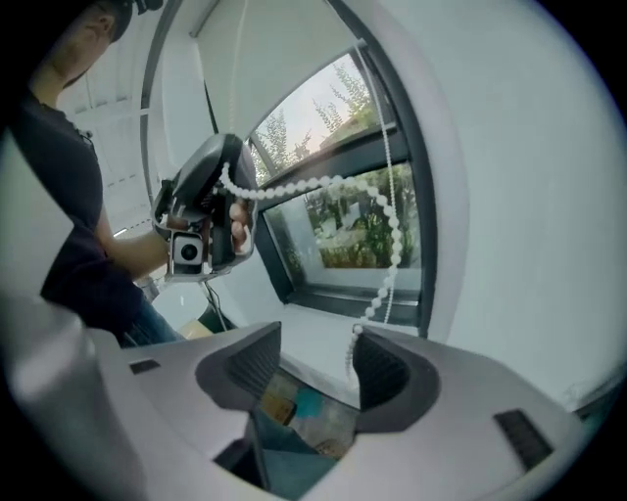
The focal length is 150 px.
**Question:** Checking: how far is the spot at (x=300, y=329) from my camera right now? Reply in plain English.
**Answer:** Looking through the camera, the spot at (x=300, y=329) is about 69.6 cm away.

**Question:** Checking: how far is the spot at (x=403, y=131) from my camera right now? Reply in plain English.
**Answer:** Looking through the camera, the spot at (x=403, y=131) is about 25.1 cm away.

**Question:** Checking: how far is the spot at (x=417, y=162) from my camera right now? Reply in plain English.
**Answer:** Looking through the camera, the spot at (x=417, y=162) is about 24.9 cm away.

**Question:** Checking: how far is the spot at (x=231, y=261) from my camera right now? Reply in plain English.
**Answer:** Looking through the camera, the spot at (x=231, y=261) is about 14.6 cm away.

